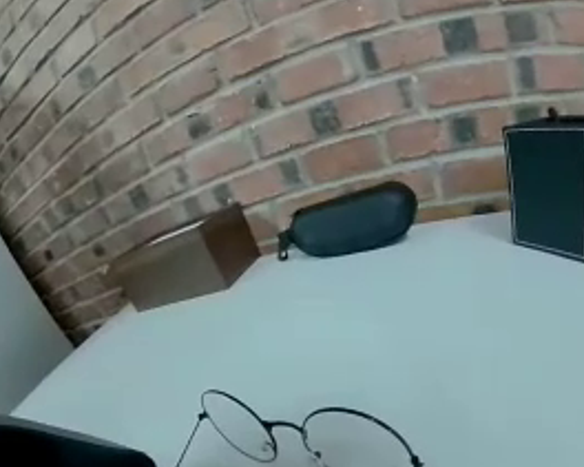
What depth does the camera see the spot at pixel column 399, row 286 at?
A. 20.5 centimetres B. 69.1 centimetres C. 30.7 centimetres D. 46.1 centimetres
C

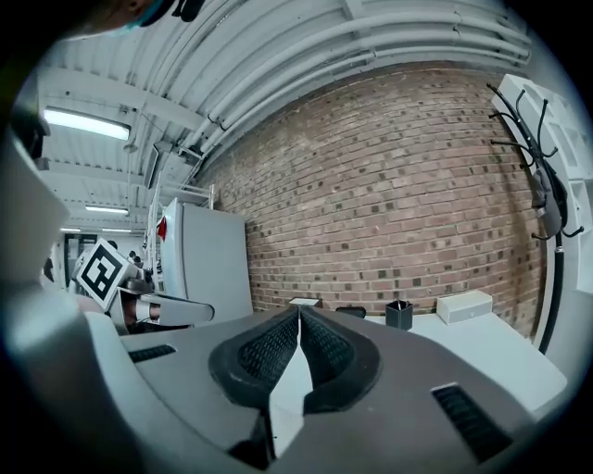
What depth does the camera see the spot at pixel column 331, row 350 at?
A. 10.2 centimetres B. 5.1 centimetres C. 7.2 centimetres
C

